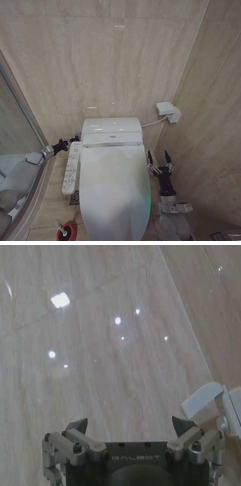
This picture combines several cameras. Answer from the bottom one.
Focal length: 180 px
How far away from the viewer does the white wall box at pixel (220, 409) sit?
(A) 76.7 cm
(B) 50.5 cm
B
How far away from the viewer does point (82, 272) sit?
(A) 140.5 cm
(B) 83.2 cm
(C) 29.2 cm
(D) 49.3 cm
B
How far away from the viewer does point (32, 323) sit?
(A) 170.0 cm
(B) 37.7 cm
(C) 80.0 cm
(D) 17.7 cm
C
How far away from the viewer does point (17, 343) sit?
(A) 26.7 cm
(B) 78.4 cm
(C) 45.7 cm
B
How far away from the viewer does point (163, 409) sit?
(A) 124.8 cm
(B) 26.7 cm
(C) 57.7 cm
C
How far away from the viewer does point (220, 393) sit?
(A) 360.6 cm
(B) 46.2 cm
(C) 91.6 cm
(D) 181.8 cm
B
